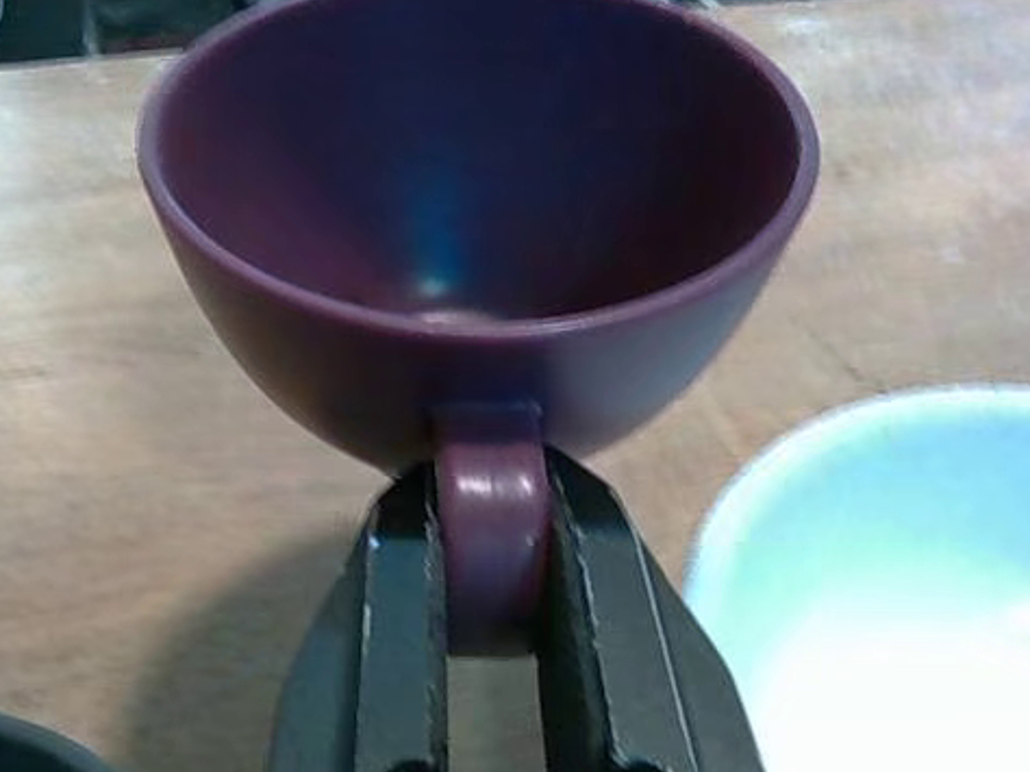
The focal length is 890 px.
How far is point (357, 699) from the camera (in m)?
0.070
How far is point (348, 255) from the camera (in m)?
0.171
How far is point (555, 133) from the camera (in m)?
0.160
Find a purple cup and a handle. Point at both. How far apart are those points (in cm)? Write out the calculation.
Purple cup: at (474, 207), depth ≈ 17.1 cm
Handle: at (494, 479), depth ≈ 9.0 cm
Offset across the image ≈ 4.2 cm
Depth offset = 17.1 - 9.0 = 8.1 cm
Distance = √(offset across the image² + depth offset²) = √(4.2² + 8.1²) = 9.1 cm
